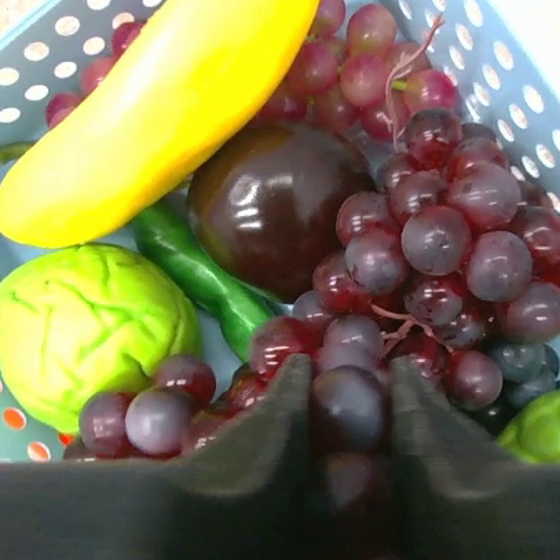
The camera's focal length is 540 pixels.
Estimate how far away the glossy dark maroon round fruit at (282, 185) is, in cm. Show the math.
Physical span ≈ 5.5 cm
Endpoints: (227, 270), (319, 128)
Span in pixels = √((319 − 227)² + (270 − 128)²) = 169 px
Depth = focal length × physical span / span in pixels = 540 × 5.5 / 169 = 17.6 cm
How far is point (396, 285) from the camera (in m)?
0.148
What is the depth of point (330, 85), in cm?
19.0
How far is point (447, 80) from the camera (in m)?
0.191
